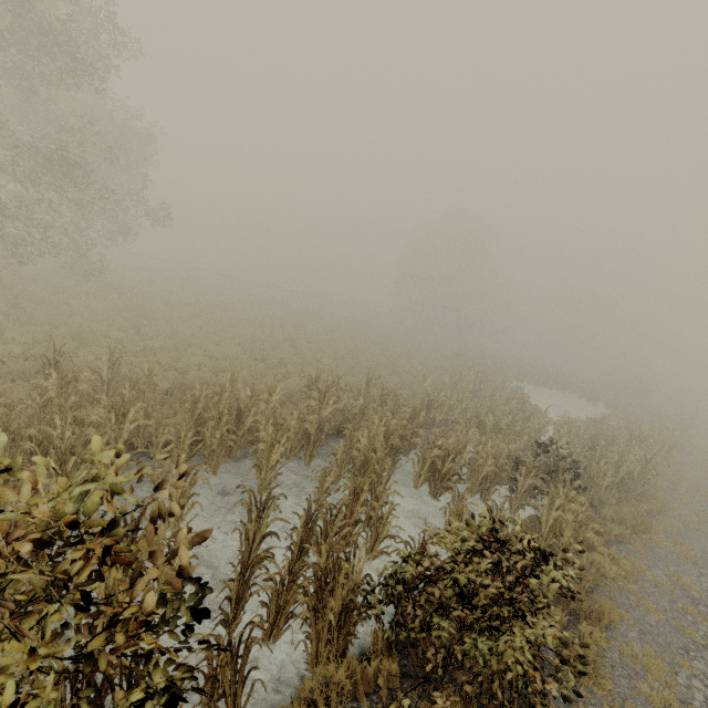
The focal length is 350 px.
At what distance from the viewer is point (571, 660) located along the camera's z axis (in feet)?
13.6

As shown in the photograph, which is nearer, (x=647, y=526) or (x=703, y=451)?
(x=647, y=526)

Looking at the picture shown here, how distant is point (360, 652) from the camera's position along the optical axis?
524 cm

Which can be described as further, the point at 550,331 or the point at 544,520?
the point at 550,331

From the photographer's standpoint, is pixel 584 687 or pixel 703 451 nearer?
pixel 584 687

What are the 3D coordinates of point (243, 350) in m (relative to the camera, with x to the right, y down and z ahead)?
(-5.46, -0.19, 17.55)

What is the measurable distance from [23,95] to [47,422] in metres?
16.7

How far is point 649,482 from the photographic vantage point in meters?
13.9

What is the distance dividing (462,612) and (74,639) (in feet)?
12.1

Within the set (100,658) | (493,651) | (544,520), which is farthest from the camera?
(544,520)

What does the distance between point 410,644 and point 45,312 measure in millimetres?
17776

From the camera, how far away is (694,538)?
11.6 meters

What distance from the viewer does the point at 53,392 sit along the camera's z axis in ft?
23.2

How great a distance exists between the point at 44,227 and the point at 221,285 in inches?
894

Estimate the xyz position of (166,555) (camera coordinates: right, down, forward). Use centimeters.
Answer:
(-109, 117, 206)

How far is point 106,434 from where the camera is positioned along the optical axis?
21.5 ft

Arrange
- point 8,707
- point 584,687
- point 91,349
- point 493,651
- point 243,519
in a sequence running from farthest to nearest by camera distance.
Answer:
point 91,349
point 243,519
point 584,687
point 493,651
point 8,707

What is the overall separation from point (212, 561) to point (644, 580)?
32.6ft

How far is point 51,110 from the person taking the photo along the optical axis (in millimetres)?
14289

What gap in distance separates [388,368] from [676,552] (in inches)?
600
